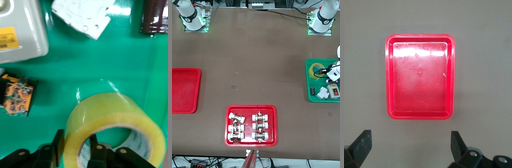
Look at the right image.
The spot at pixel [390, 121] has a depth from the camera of 0.571 metres.
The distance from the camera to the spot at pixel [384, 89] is 0.554 metres.
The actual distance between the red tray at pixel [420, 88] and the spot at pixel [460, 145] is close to 0.442 metres.
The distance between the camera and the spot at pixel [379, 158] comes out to 0.590 metres.
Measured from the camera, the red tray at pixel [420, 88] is 0.556 metres away.
